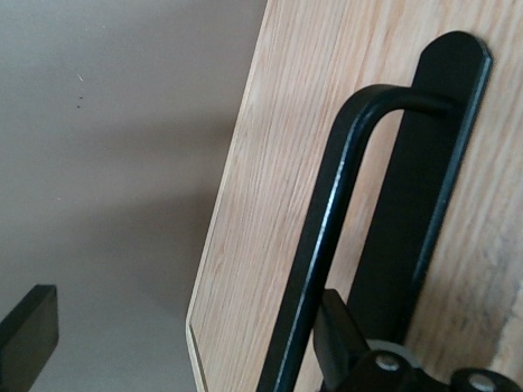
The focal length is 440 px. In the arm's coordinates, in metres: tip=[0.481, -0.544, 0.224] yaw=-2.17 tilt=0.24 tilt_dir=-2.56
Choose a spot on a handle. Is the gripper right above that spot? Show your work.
Handle: pixel (440, 103)
Going straight down, the gripper lands at: (140, 130)
Gap right in the picture ≈ 0.083 m
Gap up in the picture ≈ 0.065 m
Picture right, in the arm's axes = (cos(yaw), sin(yaw)) = (cos(-2.17), sin(-2.17)) = (-0.564, -0.826)
Picture up, in the arm's axes = (-sin(yaw), cos(yaw)) = (0.826, -0.564)
Move = gap right · picture right + gap up · picture up = 0.083 · (-0.564, -0.826) + 0.065 · (0.826, -0.564) = (0.007, -0.105) m
Goal = tip + move = (0.481, -0.544) + (0.007, -0.105) = (0.488, -0.649) m
Distance to move = √(0.007² + (-0.105)²) = 0.105 m
Lined up (within 0.02 m)? 0.105 ≥ 0.02, so no
